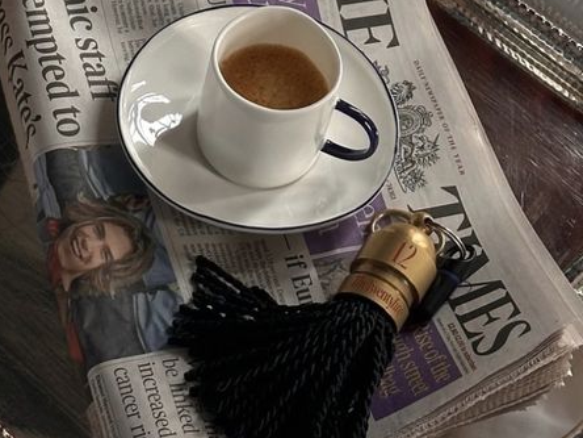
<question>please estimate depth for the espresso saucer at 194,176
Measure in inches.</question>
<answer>38.2 inches</answer>
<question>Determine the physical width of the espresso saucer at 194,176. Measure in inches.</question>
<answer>4.8 inches</answer>
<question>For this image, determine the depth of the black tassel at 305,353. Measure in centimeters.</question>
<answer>91.2 centimeters</answer>
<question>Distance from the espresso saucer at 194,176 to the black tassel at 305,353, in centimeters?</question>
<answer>9.9 centimeters</answer>
